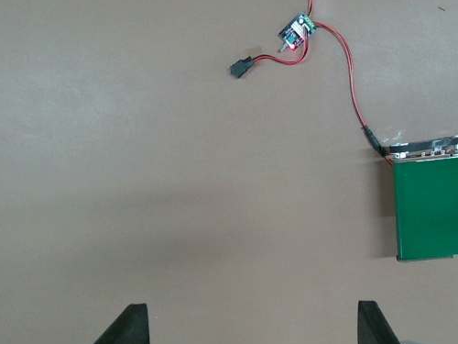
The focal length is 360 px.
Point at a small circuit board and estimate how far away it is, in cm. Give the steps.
Pixel: (294, 35)
Edge pixels: (279, 49), (310, 18)
Span in pixels = sqrt((310 - 279)^2 + (49 - 18)^2) = 44 px
Actual span ≈ 6.4 cm
Depth = focal length * actual span / span in pixels = 360 * 6.4 / 44 = 52.4 cm
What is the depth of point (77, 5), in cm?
55.0
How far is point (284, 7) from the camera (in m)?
0.545
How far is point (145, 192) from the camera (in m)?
0.598
